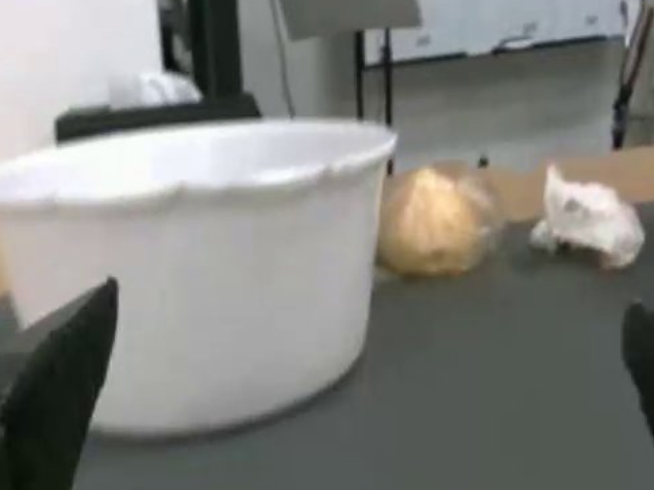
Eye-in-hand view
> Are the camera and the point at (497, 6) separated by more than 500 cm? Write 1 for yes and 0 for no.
0
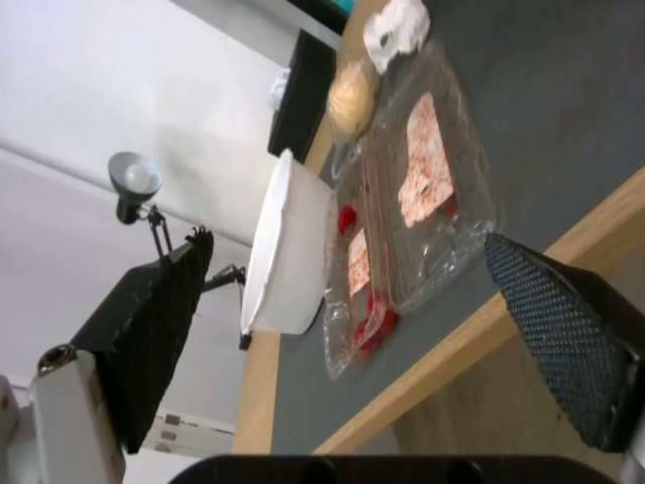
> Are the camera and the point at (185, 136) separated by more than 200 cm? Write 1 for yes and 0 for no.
0
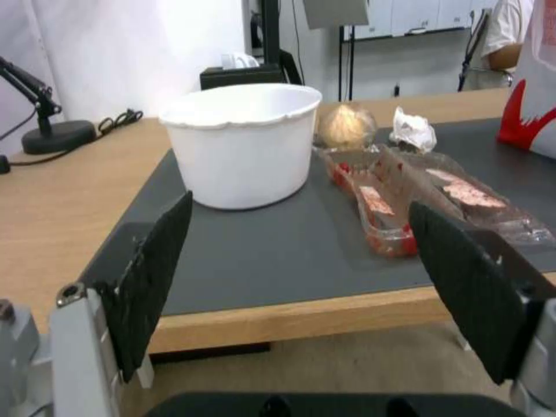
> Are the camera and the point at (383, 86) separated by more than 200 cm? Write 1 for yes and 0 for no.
1
